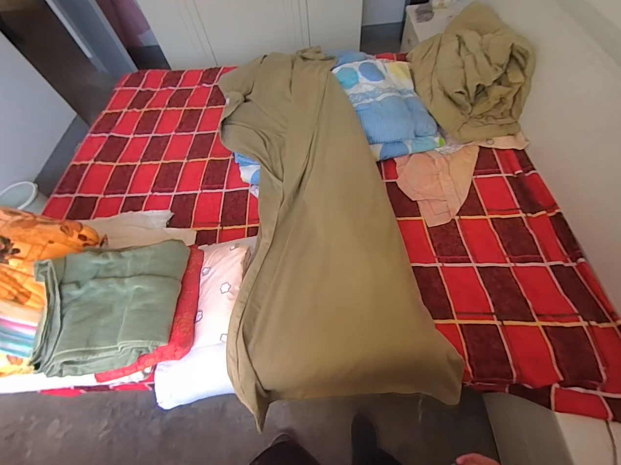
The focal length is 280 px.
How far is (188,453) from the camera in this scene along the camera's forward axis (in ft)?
3.791

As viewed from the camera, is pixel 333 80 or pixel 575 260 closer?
pixel 575 260

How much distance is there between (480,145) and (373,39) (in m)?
1.686

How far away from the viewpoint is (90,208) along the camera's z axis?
1.218 metres

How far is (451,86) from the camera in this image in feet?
4.052

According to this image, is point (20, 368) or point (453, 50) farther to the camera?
point (453, 50)

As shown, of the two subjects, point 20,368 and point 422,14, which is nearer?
point 20,368

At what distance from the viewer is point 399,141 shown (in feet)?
3.992

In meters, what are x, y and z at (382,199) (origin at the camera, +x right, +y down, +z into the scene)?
(0.252, -0.118, 0.985)

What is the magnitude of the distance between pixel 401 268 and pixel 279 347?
0.419 meters

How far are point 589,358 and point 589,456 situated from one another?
0.239 meters

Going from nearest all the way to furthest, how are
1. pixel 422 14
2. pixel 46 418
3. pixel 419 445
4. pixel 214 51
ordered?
pixel 419 445 < pixel 46 418 < pixel 422 14 < pixel 214 51

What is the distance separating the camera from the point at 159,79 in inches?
66.29

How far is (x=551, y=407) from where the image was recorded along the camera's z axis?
0.761 m

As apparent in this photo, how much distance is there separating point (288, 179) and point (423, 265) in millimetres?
611

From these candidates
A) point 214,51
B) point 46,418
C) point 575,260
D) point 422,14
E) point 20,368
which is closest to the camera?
point 20,368

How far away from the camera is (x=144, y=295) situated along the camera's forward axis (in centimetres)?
74.0

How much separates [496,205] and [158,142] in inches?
61.57

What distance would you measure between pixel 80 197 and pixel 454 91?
66.96 inches

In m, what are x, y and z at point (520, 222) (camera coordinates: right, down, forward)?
(0.784, -0.036, 1.047)

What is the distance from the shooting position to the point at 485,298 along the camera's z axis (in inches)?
35.98

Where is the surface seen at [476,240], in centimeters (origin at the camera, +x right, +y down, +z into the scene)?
(60.6, 2.8, 102.4)

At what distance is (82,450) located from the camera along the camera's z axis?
3.926 ft
